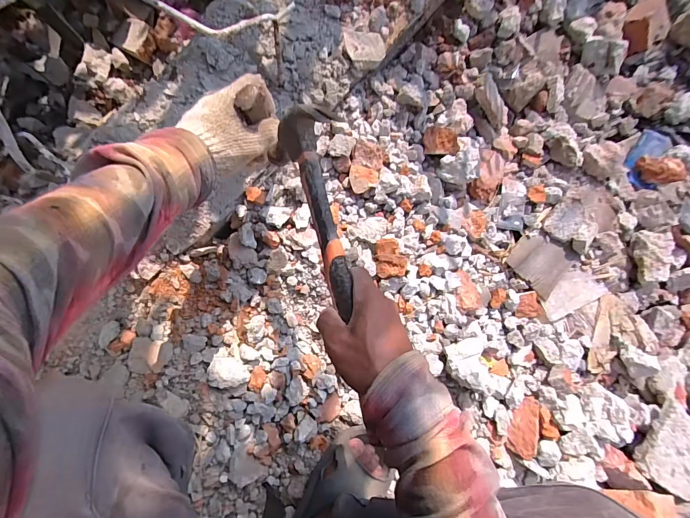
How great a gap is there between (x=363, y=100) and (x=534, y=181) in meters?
0.353

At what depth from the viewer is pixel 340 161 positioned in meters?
0.547

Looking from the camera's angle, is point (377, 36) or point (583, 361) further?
point (583, 361)

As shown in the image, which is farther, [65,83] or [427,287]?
[65,83]

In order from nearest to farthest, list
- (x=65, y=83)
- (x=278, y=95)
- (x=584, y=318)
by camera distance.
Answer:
(x=278, y=95)
(x=584, y=318)
(x=65, y=83)

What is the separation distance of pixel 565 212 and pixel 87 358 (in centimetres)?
81.3

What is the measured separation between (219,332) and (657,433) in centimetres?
70.2

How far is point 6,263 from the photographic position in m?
0.189

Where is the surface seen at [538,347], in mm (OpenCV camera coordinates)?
(329, 150, 614)

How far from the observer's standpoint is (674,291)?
68.4 centimetres

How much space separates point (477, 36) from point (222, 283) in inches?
23.31

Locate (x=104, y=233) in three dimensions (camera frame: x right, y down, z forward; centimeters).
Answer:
(-16.2, -1.7, 24.4)

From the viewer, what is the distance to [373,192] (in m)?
0.561

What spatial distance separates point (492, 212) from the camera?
25.97 inches

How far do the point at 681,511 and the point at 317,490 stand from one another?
0.563 meters

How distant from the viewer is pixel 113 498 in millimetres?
196

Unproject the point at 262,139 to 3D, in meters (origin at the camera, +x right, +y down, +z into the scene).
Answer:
(-0.087, -0.127, 0.385)

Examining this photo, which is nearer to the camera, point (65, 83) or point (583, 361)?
point (583, 361)

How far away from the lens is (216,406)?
0.495 m

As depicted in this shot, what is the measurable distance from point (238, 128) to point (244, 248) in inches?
8.02

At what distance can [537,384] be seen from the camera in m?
0.612

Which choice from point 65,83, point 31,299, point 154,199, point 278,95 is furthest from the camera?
point 65,83

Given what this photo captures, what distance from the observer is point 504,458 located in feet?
1.908
